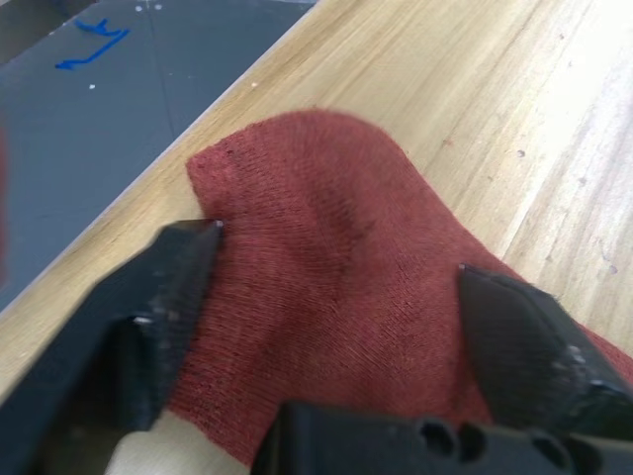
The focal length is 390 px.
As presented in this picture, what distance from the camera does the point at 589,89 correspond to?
0.155 metres

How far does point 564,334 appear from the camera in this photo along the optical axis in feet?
0.229

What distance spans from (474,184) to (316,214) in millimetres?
70

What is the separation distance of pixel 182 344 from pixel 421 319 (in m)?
0.055

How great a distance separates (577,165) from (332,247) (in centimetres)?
10.4

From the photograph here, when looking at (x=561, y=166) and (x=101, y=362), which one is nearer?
(x=101, y=362)

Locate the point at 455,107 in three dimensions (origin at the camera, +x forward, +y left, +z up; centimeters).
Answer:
(15.2, -5.4, 5.1)

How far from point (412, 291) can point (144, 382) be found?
0.063 meters

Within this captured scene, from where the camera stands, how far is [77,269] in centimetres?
11.4

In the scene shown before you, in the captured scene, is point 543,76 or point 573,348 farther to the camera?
point 543,76

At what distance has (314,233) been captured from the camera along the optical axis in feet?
0.325

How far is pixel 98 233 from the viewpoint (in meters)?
0.119

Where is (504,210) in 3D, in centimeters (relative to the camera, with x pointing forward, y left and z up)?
(13.5, -6.6, 1.0)

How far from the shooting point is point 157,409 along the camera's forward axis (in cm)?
6.5

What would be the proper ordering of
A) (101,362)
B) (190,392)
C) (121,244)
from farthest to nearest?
(121,244)
(190,392)
(101,362)

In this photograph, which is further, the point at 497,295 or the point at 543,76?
the point at 543,76

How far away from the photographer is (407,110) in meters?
0.151

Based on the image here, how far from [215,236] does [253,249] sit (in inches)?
0.41

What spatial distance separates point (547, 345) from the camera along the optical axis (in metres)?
0.069

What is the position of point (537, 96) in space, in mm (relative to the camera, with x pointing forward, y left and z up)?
(153, -88, 56)

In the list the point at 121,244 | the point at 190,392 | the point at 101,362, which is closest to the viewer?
the point at 101,362

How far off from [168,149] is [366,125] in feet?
0.219

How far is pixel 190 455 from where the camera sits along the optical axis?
0.289ft
